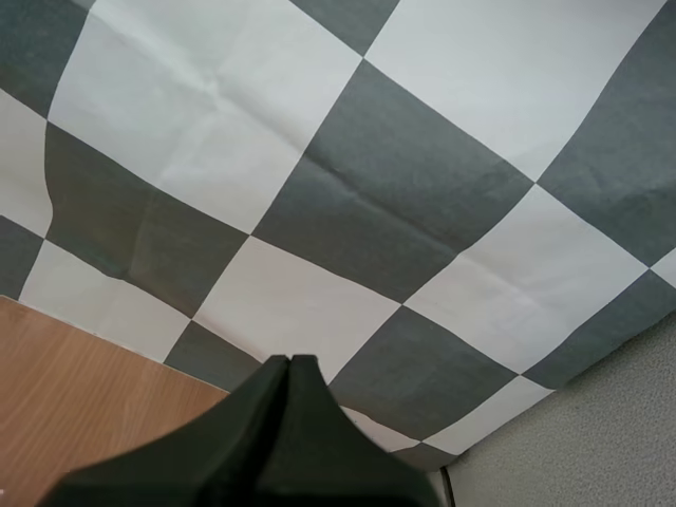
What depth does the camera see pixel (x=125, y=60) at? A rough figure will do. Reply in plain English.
The distance from the camera to pixel (x=125, y=60) comes out to 10 inches.
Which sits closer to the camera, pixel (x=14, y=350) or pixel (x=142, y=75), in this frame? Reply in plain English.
Between pixel (x=14, y=350) and pixel (x=142, y=75), the one that comes first in depth is pixel (x=142, y=75).
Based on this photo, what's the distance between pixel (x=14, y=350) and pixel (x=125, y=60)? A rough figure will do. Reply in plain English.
The actual distance between pixel (x=14, y=350) and pixel (x=125, y=60) is close to 12 inches.
